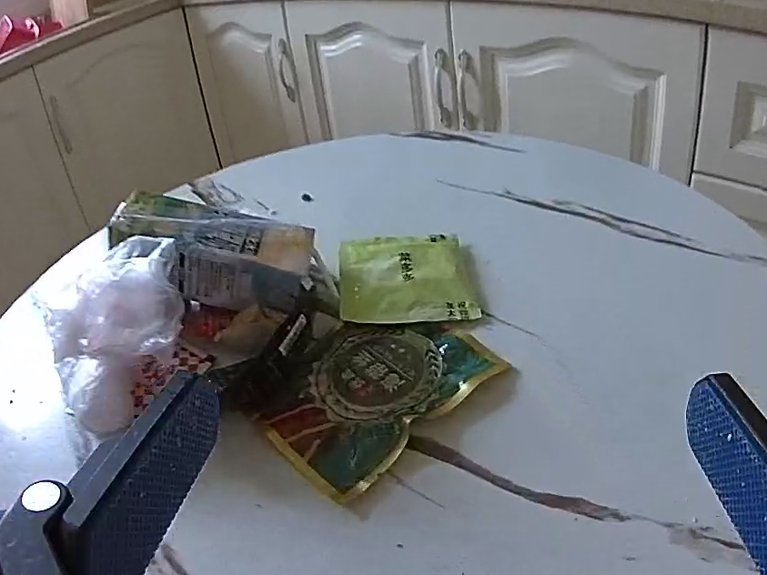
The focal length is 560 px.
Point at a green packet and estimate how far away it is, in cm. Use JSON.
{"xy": [390, 279], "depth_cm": 32.3}
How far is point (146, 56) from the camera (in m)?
1.190
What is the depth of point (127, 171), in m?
1.234
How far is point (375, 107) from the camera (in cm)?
105.3
